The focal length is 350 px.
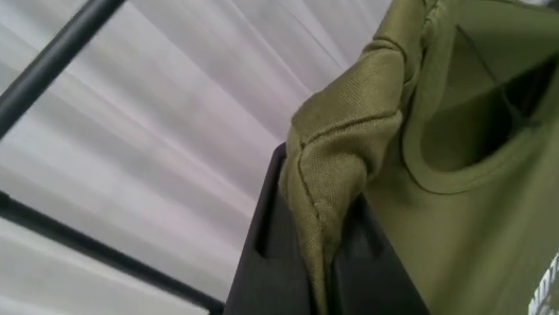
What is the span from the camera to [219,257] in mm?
1278

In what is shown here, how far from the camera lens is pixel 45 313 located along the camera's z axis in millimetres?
1004

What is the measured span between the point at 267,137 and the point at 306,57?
31.2 centimetres

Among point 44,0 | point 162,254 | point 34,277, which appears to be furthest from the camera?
point 162,254

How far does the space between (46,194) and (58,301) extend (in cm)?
35.0

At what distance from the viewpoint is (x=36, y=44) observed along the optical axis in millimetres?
814

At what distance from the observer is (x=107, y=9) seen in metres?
0.38

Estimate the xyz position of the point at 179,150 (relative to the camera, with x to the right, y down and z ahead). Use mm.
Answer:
(-315, -23, 1085)

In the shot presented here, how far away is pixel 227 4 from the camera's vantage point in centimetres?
102.4

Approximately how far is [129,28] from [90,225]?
574 millimetres

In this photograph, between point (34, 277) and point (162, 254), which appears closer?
point (34, 277)

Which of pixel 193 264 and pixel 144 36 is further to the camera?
pixel 193 264

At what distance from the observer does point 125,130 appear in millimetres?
982

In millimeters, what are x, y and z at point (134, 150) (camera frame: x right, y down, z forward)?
(-430, -21, 1011)

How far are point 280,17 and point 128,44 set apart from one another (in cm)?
48.1

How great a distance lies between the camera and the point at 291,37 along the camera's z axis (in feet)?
3.83

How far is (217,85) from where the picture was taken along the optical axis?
1.09 meters

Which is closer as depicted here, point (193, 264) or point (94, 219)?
point (94, 219)

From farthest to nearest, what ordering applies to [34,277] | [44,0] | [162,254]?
[162,254], [34,277], [44,0]

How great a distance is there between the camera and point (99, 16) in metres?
0.37

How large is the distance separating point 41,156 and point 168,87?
1.252 feet

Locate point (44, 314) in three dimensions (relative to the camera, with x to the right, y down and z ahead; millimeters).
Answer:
(-707, 472, 1005)

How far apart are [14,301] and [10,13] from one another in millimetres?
779
